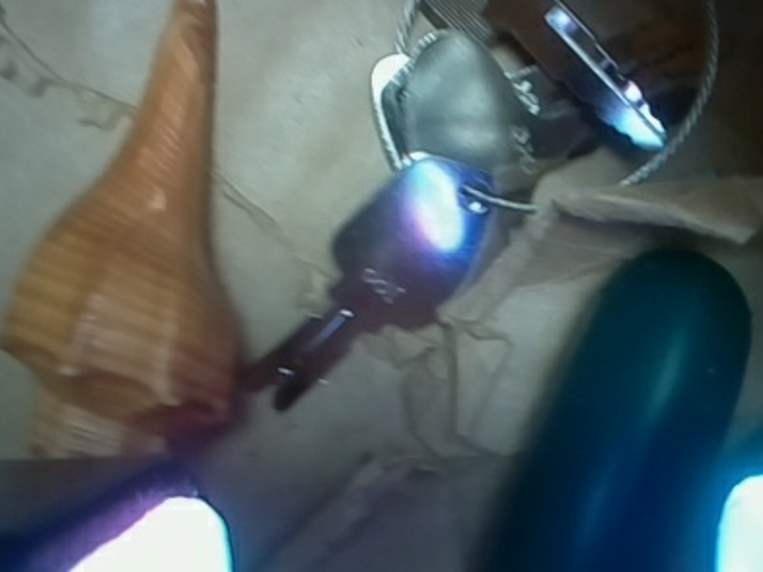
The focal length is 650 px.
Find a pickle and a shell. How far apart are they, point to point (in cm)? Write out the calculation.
Pickle: at (617, 465), depth ≈ 9.1 cm
Shell: at (115, 302), depth ≈ 8.1 cm
Gap across the image ≈ 7.1 cm
Depth gap = 9.1 − 8.1 = 1.0 cm
Distance = √(gap across the image² + depth gap²) = √(7.1² + 1.0²) = 7.2 cm
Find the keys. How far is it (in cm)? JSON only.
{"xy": [505, 106], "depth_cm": 10.2}
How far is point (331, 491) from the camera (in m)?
0.11
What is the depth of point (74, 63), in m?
0.10
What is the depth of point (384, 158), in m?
0.11
